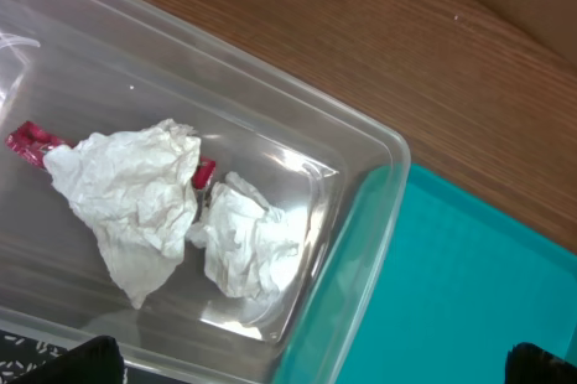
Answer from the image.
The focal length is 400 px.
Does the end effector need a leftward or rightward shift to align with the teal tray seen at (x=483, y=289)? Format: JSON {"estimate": "right"}
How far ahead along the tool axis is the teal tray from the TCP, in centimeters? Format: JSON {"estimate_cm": 25.7}
